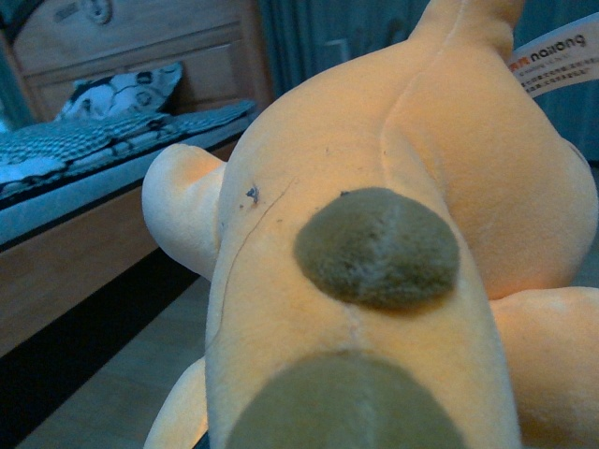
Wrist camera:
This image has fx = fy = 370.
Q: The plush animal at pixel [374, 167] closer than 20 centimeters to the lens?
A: Yes
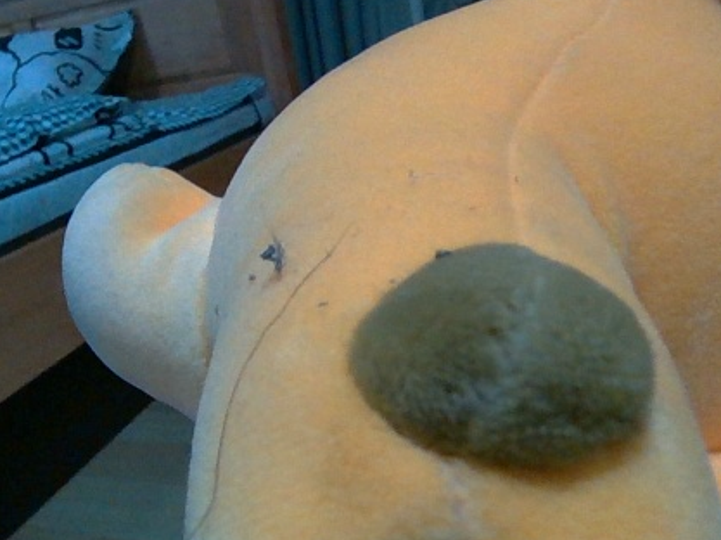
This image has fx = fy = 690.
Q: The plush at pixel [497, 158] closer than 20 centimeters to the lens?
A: Yes
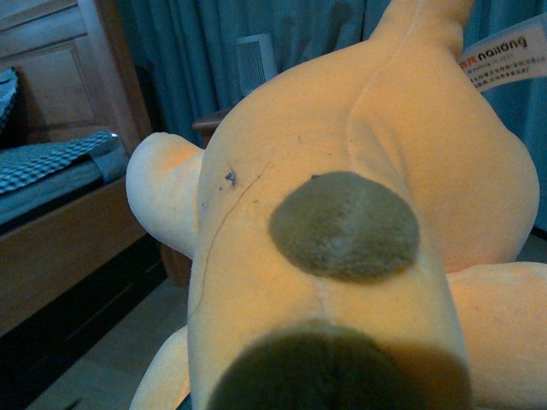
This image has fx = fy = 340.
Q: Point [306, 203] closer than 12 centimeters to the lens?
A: Yes
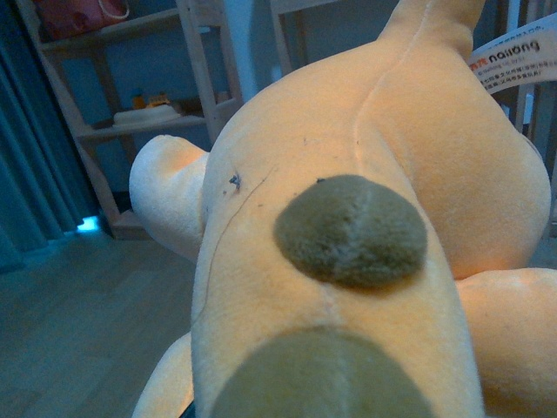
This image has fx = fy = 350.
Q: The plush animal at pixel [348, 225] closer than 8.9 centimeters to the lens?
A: Yes
